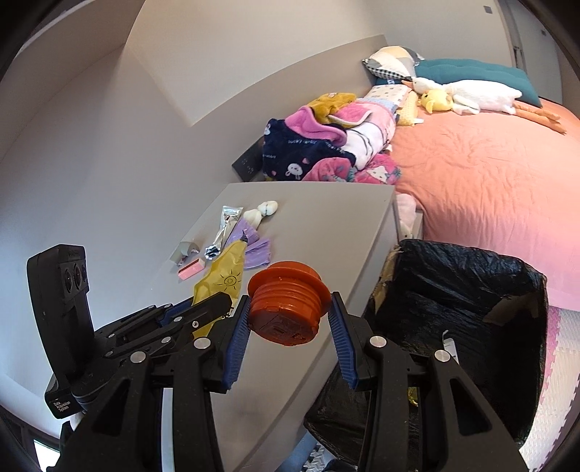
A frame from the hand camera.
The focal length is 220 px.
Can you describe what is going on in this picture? A black gripper holds a round orange-red object above a grey surface with small items on it, near an open black bag and a bed with a pink cover.
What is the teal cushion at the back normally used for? Resting your head on
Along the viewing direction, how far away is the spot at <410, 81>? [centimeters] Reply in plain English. It's about 108.3 cm away.
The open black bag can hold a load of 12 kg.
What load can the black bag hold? 12 kg
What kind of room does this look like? It looks like a bedroom with a sloped grey wall.
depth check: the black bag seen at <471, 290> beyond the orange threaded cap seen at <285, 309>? Yes.
